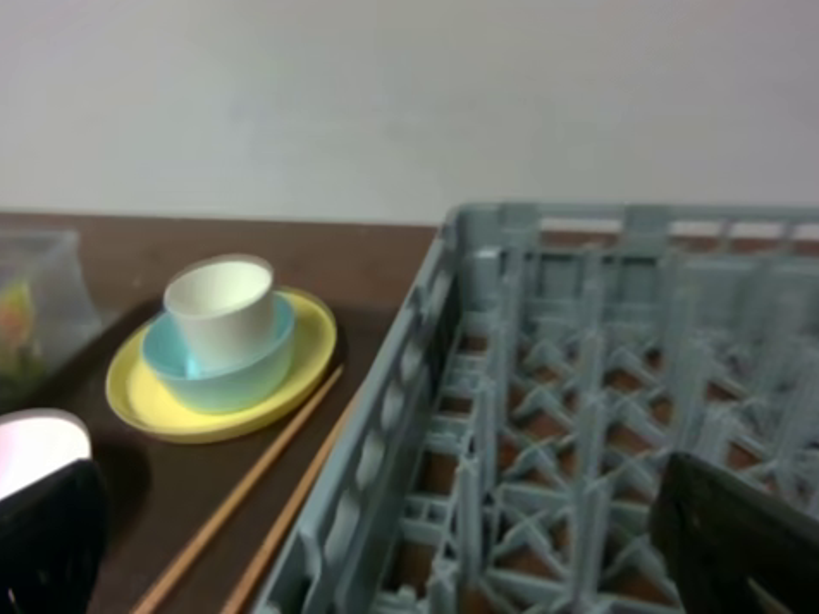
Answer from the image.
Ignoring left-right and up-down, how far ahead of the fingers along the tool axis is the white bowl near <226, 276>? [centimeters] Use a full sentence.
The axial distance from the jaws to the white bowl near <226, 276> is 32.2 centimeters.
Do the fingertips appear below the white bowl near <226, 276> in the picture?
Yes.
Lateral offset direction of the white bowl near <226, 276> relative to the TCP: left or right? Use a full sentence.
Horizontally, the white bowl near <226, 276> is offset from the gripper to the left.
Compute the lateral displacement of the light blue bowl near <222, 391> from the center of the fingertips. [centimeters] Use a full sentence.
Compared with the fingertips, the light blue bowl near <222, 391> sits off to the side by 10.7 centimeters to the left.
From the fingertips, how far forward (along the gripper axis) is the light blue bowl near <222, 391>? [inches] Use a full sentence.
Looking down the gripper's axis, the fingertips are behind the light blue bowl near <222, 391> by 10.3 inches.
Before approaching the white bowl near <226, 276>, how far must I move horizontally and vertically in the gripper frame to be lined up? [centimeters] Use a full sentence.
Move the gripper 11.3 centimeters to the left and 8.7 centimeters down.
